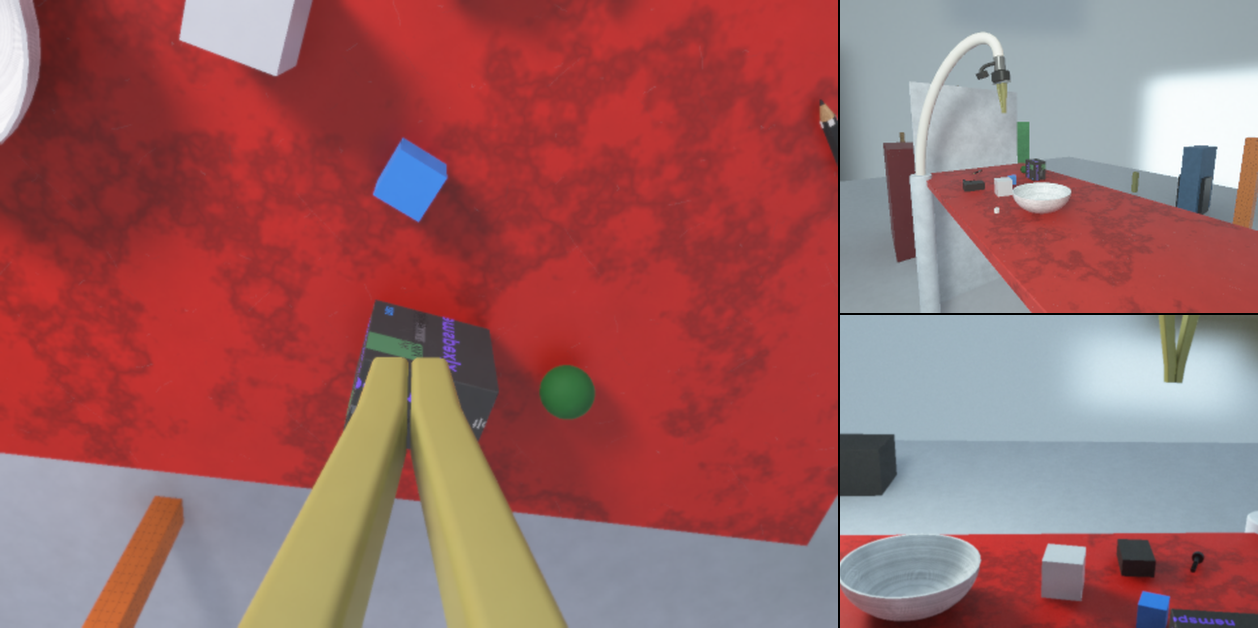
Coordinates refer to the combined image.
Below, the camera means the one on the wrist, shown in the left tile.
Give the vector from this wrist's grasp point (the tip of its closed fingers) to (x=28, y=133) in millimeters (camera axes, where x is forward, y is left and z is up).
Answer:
(276, 267, 141)

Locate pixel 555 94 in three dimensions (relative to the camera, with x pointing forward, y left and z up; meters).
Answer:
(0.406, -0.090, 0.144)

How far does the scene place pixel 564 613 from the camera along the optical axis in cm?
189.0

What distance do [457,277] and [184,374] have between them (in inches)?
9.57

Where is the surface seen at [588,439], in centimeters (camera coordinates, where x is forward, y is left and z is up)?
(53.7, -14.7, -10.9)

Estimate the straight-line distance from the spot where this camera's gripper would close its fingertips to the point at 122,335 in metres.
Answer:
0.422

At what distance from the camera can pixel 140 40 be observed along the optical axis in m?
0.397

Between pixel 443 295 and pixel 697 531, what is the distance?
347mm

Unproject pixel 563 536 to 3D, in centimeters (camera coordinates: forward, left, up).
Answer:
(173.9, -40.8, -62.5)

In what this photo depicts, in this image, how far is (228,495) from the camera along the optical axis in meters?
1.701

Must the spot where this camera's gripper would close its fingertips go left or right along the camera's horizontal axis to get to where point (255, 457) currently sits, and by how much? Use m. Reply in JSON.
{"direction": "left", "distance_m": 0.146}

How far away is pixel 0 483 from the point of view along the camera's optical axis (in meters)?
1.700

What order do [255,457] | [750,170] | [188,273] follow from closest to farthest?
[750,170]
[188,273]
[255,457]

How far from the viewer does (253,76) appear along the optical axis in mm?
405

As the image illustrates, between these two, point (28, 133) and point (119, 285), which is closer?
point (28, 133)

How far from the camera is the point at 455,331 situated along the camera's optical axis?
0.469 metres

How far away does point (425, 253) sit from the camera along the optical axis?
0.460 m

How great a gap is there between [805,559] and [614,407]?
1672 mm

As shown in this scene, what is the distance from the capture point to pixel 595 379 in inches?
20.01

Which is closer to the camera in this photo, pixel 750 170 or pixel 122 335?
pixel 750 170

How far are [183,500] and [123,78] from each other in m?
1.539

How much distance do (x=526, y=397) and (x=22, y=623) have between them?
219.8cm

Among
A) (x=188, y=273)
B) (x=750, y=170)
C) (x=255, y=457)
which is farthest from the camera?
(x=255, y=457)

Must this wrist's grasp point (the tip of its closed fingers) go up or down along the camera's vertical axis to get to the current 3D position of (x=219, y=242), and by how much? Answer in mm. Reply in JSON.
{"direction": "up", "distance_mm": 70}

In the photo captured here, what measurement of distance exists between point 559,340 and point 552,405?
53 millimetres

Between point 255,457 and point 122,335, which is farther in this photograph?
point 255,457

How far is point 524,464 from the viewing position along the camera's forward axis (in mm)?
551
